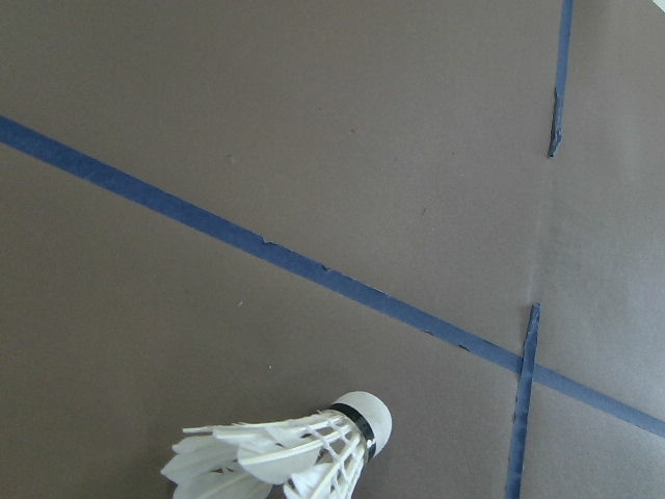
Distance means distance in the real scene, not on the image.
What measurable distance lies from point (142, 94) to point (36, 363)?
0.118 m

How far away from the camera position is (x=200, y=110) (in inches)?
8.77

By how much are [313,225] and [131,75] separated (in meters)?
0.103

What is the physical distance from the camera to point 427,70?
11.75 inches

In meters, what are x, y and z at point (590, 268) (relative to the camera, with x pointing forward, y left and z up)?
(0.324, -0.171, -0.007)

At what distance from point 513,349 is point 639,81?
0.290 metres

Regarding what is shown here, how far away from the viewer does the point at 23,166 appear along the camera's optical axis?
18.5 cm

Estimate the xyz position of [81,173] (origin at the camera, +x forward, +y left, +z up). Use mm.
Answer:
(194, 99, 34)

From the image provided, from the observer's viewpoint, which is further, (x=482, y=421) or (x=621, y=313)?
(x=621, y=313)

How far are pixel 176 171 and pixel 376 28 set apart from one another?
155mm

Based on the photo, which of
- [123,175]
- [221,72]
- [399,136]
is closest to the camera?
[123,175]

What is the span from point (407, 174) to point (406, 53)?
8.0 cm

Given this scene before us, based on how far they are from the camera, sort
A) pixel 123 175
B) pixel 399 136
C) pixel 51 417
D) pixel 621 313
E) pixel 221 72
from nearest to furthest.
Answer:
pixel 51 417, pixel 123 175, pixel 221 72, pixel 399 136, pixel 621 313

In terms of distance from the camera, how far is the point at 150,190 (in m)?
0.204

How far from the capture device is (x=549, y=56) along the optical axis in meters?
0.361

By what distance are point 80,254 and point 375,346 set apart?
5.28 inches

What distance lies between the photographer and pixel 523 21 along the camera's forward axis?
14.04 inches

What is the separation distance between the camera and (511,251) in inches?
11.57

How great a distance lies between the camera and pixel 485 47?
33.0 cm

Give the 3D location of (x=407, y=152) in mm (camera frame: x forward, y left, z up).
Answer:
(275, -42, 60)

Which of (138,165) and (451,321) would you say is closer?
(138,165)

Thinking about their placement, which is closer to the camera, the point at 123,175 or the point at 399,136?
the point at 123,175

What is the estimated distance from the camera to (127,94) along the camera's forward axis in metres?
0.209
